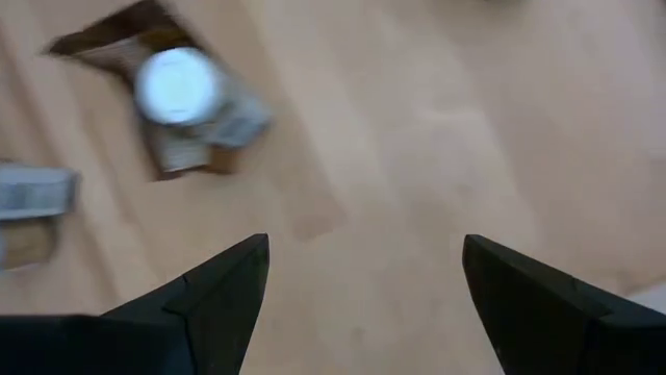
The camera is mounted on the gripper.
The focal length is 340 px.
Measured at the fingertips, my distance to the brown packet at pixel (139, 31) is 0.189m.
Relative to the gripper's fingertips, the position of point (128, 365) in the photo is lower.
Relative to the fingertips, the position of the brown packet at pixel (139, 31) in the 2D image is higher.
